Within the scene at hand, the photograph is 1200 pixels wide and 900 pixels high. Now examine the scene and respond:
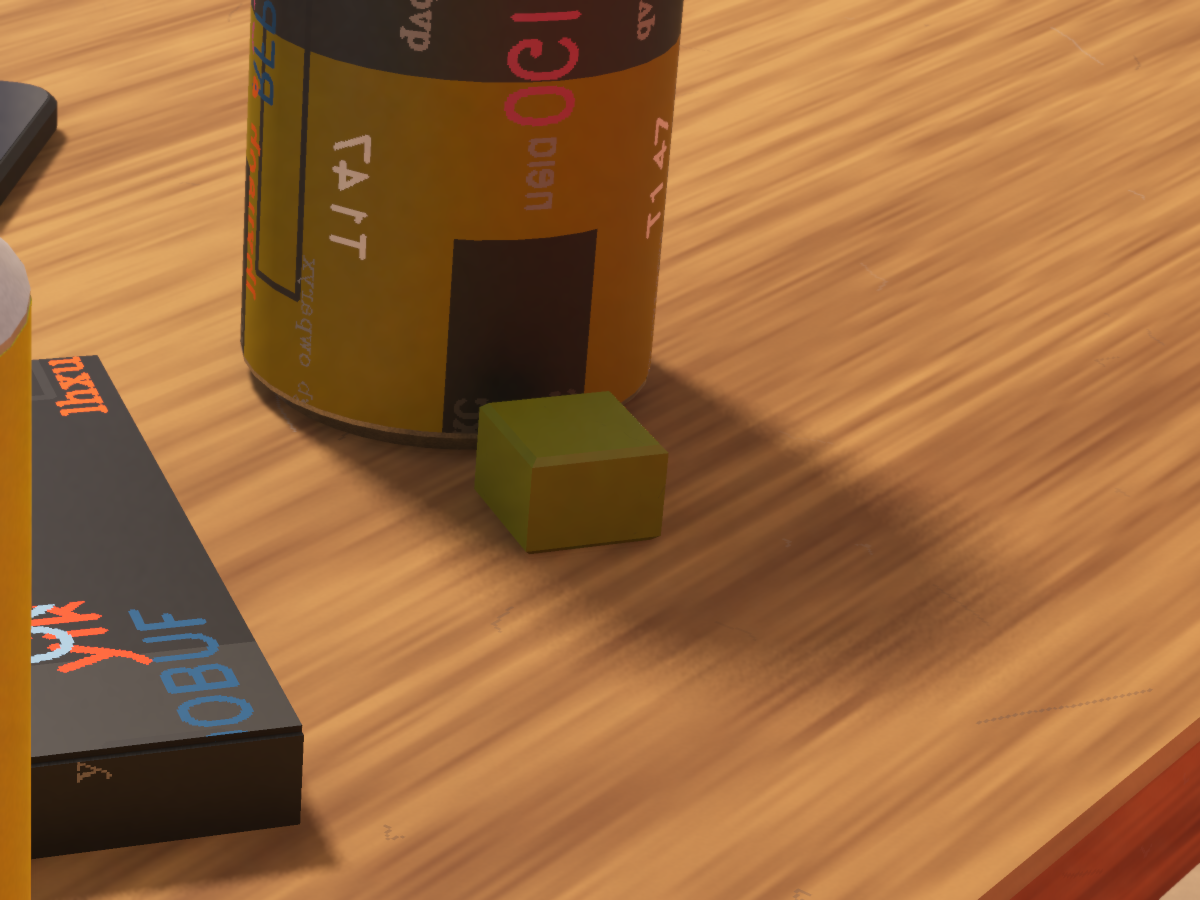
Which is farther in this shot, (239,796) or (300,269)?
(300,269)

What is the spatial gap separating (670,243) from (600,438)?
0.14 m

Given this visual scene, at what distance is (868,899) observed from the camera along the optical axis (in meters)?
0.43

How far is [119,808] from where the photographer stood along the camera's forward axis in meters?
0.43

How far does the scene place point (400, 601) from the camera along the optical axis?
0.50m

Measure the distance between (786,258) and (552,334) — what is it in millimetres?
113

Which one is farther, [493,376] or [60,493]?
[493,376]

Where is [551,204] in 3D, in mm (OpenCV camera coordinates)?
(-8, -41, 533)

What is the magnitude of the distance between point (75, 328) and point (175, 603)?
137 millimetres

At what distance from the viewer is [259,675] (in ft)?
1.46

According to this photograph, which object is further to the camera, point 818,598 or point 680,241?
point 680,241

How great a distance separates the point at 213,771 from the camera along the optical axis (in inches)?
16.97

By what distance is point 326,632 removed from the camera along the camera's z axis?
49.0cm

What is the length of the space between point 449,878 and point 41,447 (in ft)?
0.38

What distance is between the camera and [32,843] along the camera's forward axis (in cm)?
42.6

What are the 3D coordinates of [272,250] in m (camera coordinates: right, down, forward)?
(-0.056, -0.034, 0.549)

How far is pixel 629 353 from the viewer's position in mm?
561
